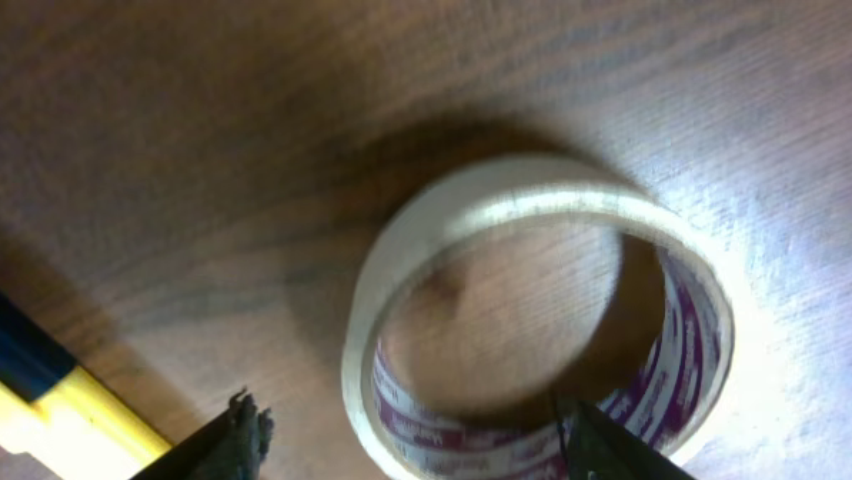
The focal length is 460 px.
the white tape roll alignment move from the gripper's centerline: Right: 1.7 cm / down: 3.4 cm.
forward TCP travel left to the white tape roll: 1.8 cm.
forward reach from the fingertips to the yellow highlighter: 1.6 cm.
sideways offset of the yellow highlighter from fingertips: Left: 9.4 cm.
